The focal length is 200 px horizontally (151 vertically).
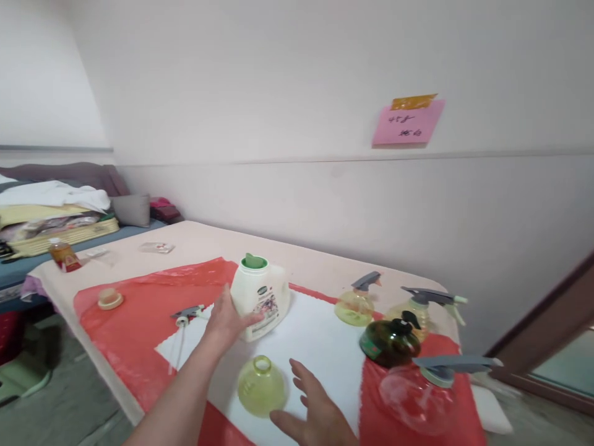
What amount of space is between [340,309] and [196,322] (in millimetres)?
382

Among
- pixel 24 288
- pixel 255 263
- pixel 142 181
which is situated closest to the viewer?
pixel 255 263

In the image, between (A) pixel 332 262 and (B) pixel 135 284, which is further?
(A) pixel 332 262

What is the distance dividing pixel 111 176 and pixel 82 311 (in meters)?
1.375

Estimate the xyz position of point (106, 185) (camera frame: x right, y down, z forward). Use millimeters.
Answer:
(-1453, -396, 1145)

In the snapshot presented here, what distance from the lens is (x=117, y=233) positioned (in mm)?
885

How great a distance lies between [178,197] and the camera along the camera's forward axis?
1220mm

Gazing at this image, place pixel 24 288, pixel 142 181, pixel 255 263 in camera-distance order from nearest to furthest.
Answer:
1. pixel 255 263
2. pixel 24 288
3. pixel 142 181

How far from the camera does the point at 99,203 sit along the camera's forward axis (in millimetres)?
817

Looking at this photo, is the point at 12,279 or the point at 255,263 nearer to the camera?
the point at 255,263

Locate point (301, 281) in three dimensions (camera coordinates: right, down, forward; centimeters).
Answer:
(0.8, 26.4, 70.3)

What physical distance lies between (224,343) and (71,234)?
1042 millimetres

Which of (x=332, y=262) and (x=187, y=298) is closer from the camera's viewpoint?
(x=187, y=298)

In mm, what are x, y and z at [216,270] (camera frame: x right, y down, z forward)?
(-289, 237, 668)

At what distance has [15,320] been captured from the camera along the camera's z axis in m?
0.440

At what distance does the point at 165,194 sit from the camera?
3.986 feet

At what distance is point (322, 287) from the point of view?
684mm

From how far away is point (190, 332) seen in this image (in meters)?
0.417

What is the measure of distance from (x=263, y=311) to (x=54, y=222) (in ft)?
3.750

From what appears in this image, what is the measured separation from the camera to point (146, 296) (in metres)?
0.480

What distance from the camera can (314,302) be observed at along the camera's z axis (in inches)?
23.84

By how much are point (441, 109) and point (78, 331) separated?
4.212ft

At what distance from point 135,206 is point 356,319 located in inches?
50.59
